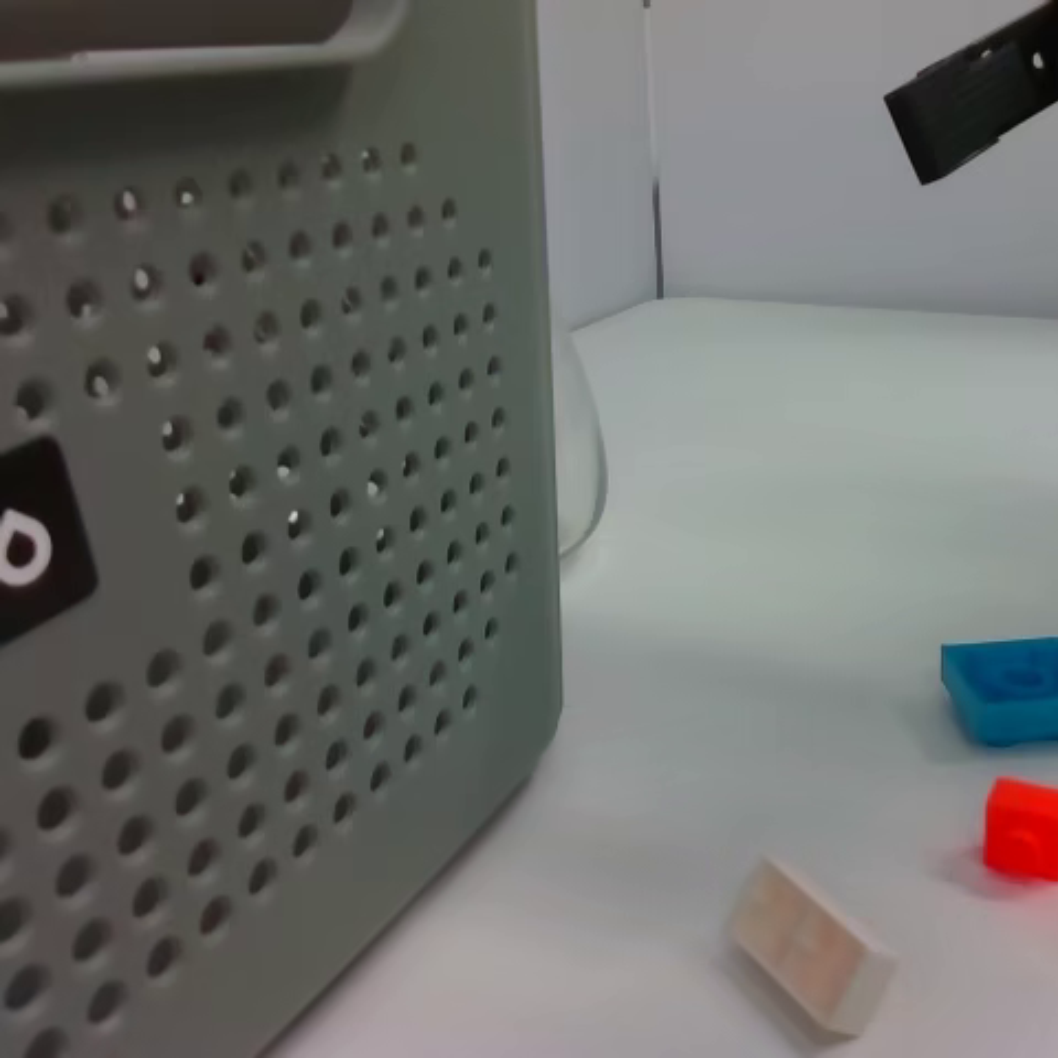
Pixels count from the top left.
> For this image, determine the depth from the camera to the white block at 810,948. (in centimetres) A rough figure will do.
Around 23 centimetres.
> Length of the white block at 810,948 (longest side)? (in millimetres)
It's 34 millimetres long.
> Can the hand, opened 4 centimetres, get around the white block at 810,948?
Yes
